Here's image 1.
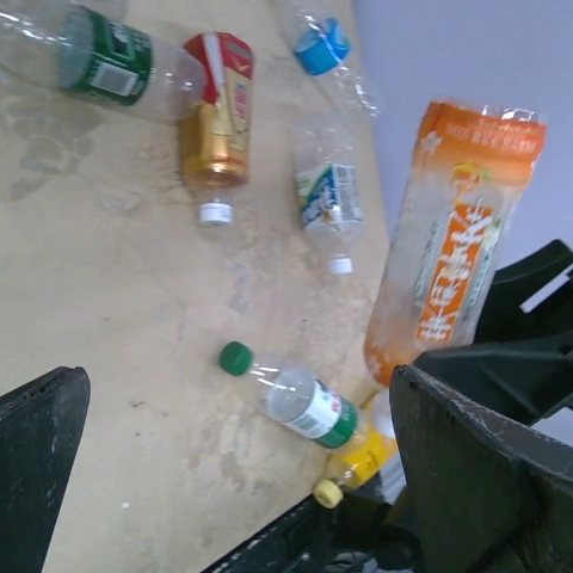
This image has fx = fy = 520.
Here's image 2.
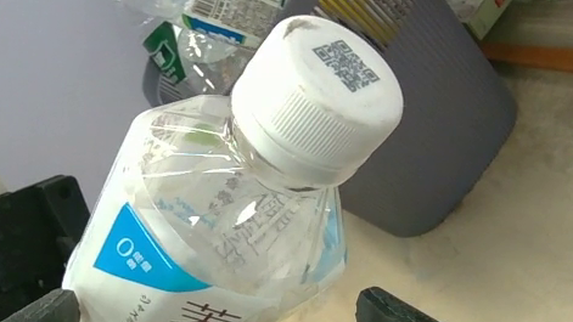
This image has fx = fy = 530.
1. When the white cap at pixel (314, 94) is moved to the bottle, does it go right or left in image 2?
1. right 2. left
2
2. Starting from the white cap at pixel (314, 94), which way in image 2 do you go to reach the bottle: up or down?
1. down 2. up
1
